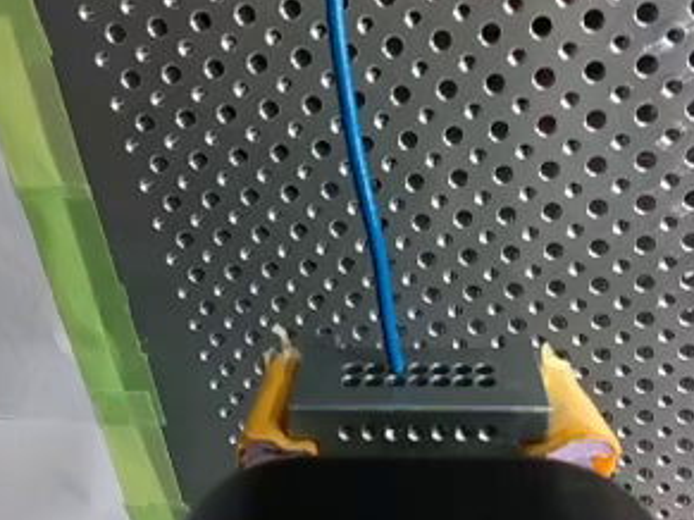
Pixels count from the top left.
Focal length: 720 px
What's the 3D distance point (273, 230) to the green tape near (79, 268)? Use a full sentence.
The actual distance between point (273, 230) and the green tape near (79, 268) is close to 11.1cm.
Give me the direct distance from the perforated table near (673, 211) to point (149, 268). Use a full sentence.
The direct distance between the perforated table near (673, 211) and point (149, 268) works out to 25.8cm.
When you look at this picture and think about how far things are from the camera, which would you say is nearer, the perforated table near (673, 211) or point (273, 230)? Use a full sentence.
Of the perforated table near (673, 211) and point (273, 230), the one in front from the camera's view is the perforated table near (673, 211).
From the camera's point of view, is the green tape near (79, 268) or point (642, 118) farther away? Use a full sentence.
Of point (642, 118) and the green tape near (79, 268), the one with the larger depth is the green tape near (79, 268).
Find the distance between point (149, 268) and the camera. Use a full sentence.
The z-distance from the camera to point (149, 268) is 38.1cm.
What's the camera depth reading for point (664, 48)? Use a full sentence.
The distance from the camera to point (664, 48) is 27.8cm.
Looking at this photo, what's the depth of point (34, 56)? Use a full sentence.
Seen from the camera, point (34, 56) lies at a depth of 33.8cm.
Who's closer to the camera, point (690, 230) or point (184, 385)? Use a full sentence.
Between point (690, 230) and point (184, 385), the one that comes first in depth is point (690, 230).
